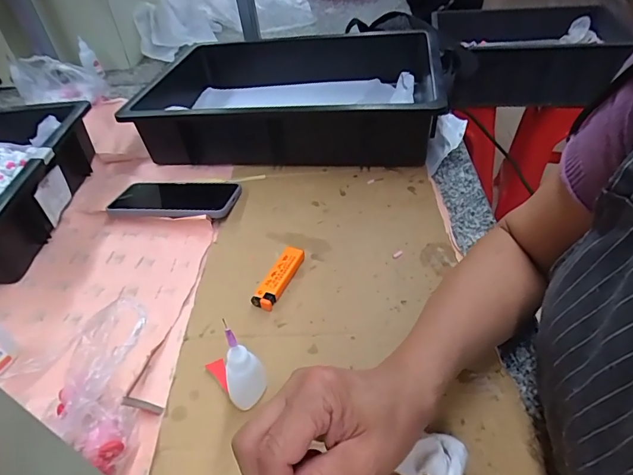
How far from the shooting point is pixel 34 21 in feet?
2.839

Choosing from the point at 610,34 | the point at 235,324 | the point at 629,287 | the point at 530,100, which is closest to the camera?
the point at 629,287

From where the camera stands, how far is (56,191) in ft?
1.837

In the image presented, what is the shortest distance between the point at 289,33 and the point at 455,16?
29.46 inches

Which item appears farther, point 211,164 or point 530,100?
point 530,100

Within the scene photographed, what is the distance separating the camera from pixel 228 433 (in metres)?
0.339

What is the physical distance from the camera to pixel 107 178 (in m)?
0.629

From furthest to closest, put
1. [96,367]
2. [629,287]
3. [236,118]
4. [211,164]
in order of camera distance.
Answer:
[211,164]
[236,118]
[96,367]
[629,287]

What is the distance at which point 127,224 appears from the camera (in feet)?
1.801

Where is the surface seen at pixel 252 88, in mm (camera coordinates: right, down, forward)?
(-127, -294, 839)

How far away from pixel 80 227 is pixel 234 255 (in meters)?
0.228

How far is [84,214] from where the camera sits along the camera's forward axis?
0.569 meters

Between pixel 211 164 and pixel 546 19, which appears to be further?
pixel 546 19

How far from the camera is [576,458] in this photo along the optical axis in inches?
9.43

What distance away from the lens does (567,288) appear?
0.887 feet

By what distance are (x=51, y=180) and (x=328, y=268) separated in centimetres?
37.9

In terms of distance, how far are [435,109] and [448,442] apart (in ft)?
1.281

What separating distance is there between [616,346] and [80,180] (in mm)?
642

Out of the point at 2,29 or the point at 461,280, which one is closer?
the point at 461,280

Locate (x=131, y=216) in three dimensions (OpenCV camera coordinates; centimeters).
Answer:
(-23.9, -2.7, 54.6)

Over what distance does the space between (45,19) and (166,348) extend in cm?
83.7

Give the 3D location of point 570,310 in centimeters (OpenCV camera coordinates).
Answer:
(15.8, 4.5, 26.3)

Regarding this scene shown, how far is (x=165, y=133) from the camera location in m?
0.592
